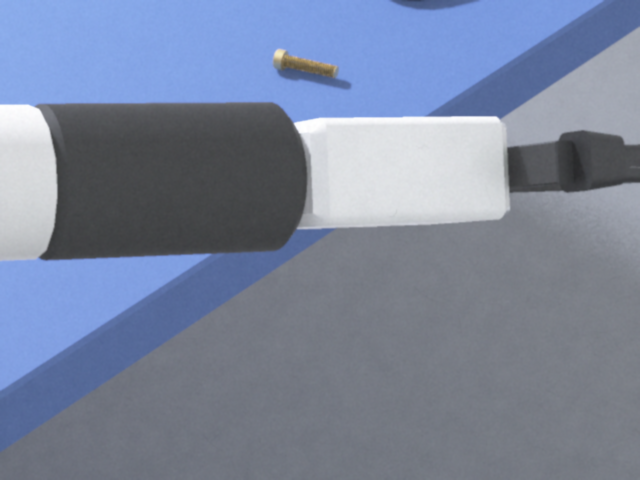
From where the camera is, is the bolt at pixel (303, 64) the more distant one compared to pixel (282, 239)? Answer yes or no.
Answer:
Yes.
If I'm looking through this camera, how far away is pixel (291, 155)?
Answer:
It's about 58 centimetres away.
Find the distance between pixel (205, 390) and the camera.
Answer:
It's about 200 centimetres away.
Is it pixel (168, 95) or pixel (360, 239) that's closer to the camera?
Answer:
Pixel (168, 95).
